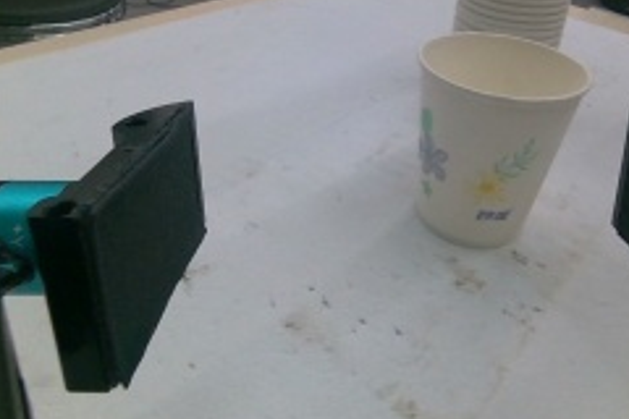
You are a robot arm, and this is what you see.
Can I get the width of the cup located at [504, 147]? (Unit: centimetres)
5.9 centimetres

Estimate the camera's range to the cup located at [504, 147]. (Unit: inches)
9.0 inches

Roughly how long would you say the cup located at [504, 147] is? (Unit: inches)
3.8 inches

